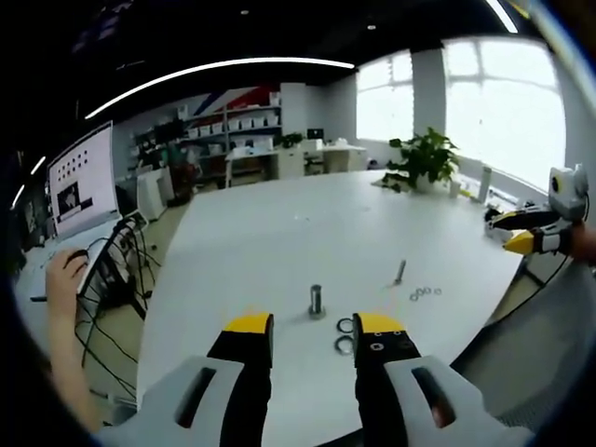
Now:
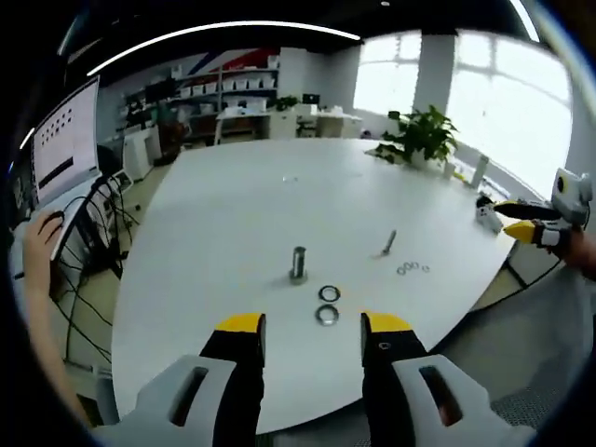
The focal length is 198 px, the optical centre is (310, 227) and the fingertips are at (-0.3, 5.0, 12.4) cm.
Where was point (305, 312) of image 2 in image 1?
[325, 344]
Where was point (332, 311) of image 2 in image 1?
[350, 341]
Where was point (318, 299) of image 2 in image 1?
[336, 331]
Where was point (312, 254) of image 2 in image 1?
[328, 290]
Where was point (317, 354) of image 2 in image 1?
[336, 381]
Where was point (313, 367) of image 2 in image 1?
[333, 393]
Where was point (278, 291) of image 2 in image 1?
[299, 326]
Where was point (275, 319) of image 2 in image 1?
[294, 352]
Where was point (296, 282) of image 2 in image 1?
[315, 317]
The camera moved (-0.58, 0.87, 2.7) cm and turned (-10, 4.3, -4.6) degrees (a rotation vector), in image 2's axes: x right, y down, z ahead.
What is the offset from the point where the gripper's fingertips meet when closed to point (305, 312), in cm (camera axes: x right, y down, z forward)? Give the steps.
In image 1: (325, 344)
Lens distortion: too large to triangulate
Estimated depth ≈ 27.6 cm
Right of the camera ≈ -0.7 cm
Down from the camera ≈ 12.8 cm
Offset = (right, down, depth) − fingertips = (-0.7, 12.8, 27.6) − (-0.3, 5.0, 12.4) = (-0.4, 7.8, 15.2) cm
Would closing now pinch that exact spot? no
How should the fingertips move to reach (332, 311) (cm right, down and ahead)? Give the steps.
In image 1: (350, 341)
Lens distortion: too large to triangulate
Estimated depth ≈ 28.1 cm
Right of the camera ≈ 3.3 cm
Down from the camera ≈ 12.9 cm
Offset = (right, down, depth) − fingertips = (3.3, 12.9, 28.1) − (-0.3, 5.0, 12.4) = (3.6, 7.9, 15.7) cm
Would closing now pinch that exact spot? no
